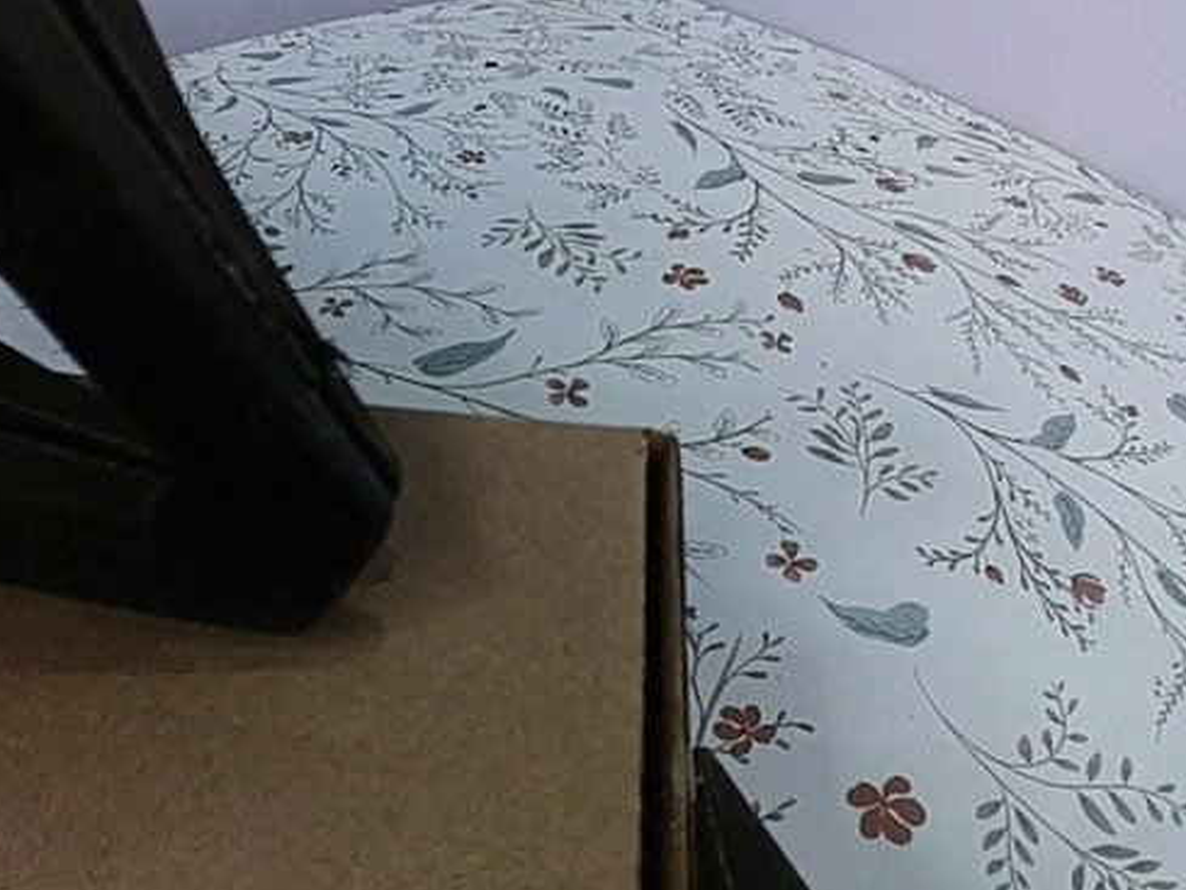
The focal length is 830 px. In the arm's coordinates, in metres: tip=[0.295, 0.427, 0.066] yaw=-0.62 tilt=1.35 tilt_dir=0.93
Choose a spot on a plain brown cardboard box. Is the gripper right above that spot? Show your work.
Plain brown cardboard box: pixel (450, 767)
Spot straight below the gripper: (557, 787)
Gap right in the picture ~ -0.012 m
Gap up in the picture ~ -0.015 m, ignoring height (the point only appears above the landing spot because of the viewpoint)
Picture right, in the arm's axes = (cos(yaw), sin(yaw)) = (cos(-0.62), sin(-0.62)) = (0.814, -0.581)
Picture up, in the arm's axes = (-sin(yaw), cos(yaw)) = (0.581, 0.814)
Move = gap right * picture right + gap up * picture up = -0.012 * (0.814, -0.581) + (-0.015) * (0.581, 0.814) = (-0.018, -0.005) m
Target = tip + move = (0.295, 0.427) + (-0.018, -0.005) = (0.277, 0.422) m
Distance to move = sqrt((-0.018)**2 + (-0.005)**2) = 0.019 m
Lined up (within 0.02 m)? 0.019 < 0.02, so yes
